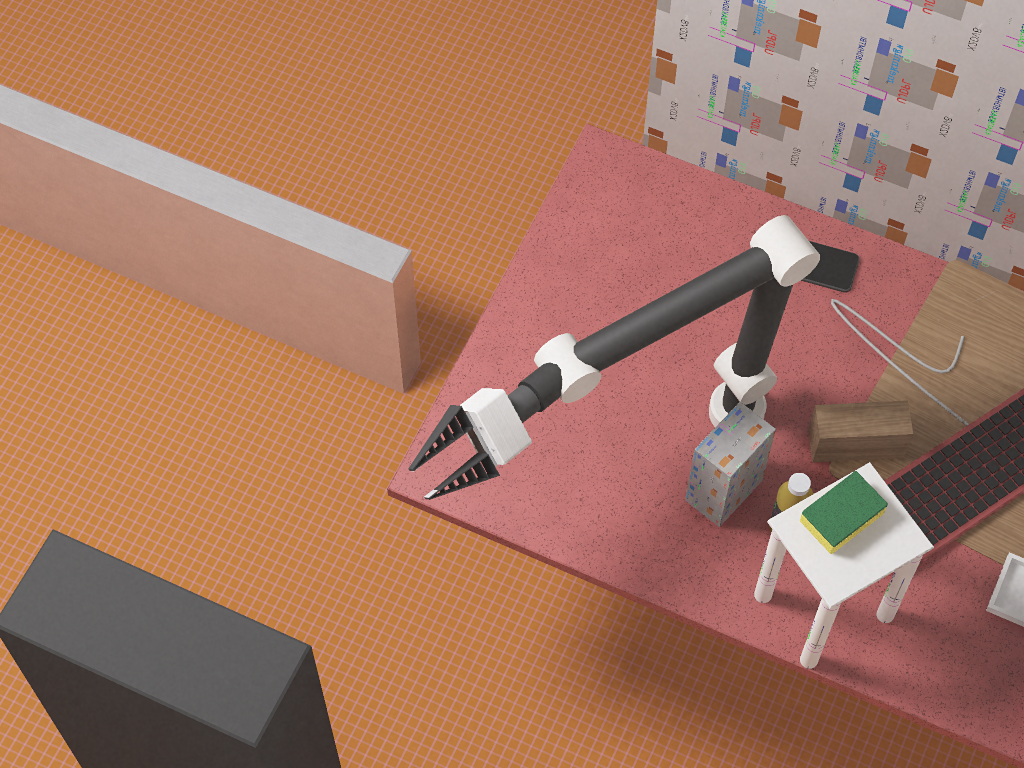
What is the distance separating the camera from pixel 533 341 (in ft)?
10.184

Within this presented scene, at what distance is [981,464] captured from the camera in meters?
2.986

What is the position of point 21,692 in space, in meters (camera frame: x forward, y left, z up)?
(3.535, 0.858, -0.540)

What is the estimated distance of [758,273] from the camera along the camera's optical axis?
2643 mm

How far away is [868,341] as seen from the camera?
121.89 inches

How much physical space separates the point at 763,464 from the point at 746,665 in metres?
0.740

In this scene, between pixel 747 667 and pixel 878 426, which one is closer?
pixel 878 426

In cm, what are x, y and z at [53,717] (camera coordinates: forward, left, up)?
(318.4, 72.2, -52.5)

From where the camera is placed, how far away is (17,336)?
152.26 inches

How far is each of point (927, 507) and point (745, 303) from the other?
1.415ft

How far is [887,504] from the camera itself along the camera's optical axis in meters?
2.663

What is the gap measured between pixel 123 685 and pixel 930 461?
1.211 m

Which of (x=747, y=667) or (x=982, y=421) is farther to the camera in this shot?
(x=747, y=667)

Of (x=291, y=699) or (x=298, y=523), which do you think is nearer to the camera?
(x=291, y=699)

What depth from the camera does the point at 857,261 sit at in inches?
124.49

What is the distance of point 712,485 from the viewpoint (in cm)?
287.0

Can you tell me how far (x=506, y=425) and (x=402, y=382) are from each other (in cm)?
115.4

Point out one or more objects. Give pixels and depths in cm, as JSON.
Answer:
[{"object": "box", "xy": [729, 464], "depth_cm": 281.5}]
